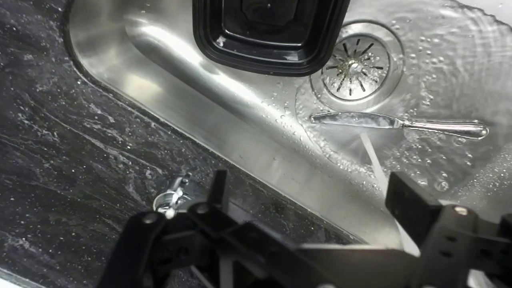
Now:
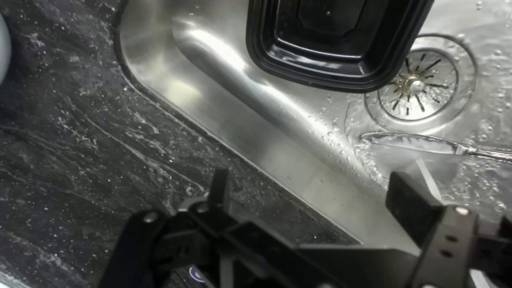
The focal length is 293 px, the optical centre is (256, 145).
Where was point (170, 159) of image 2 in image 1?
[128, 145]
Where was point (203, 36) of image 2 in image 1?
[156, 32]
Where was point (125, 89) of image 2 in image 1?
[78, 82]
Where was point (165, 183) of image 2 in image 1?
[126, 169]
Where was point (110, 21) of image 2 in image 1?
[58, 21]
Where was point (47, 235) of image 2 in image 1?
[14, 222]
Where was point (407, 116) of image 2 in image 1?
[350, 96]
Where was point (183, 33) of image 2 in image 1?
[136, 29]
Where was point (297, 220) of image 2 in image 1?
[249, 193]
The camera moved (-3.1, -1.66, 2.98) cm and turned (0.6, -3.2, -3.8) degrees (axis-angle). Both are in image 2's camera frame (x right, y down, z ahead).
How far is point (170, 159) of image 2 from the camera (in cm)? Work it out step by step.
In image 1: (128, 145)
Lens distortion: small
Without the rotation = (128, 145) rotated by (-0.6, 3.2, 3.8) degrees = (147, 140)
Disparity in x = 147 - 170 = -23 px
Pixels from centre = 147 - 256 = -109 px
Depth = (focal length * move right - pixels from centre * move ahead) / disparity = (293 * (-3.1) - (-109) * 2.98) / (-23) = (-908.3 - (-324.82)) / (-23) = -583.48 / (-23) = 25.4 cm
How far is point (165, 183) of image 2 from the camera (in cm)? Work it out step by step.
In image 1: (126, 169)
Lens distortion: small
Without the rotation = (126, 169) rotated by (-0.6, 3.2, 3.8) degrees = (144, 164)
Disparity in x = 144 - 165 = -21 px
Pixels from centre = 144 - 256 = -112 px
Depth = (focal length * move right - pixels from centre * move ahead) / disparity = (293 * (-3.1) - (-112) * 2.98) / (-21) = (-908.3 - (-333.76)) / (-21) = -574.54 / (-21) = 27.4 cm
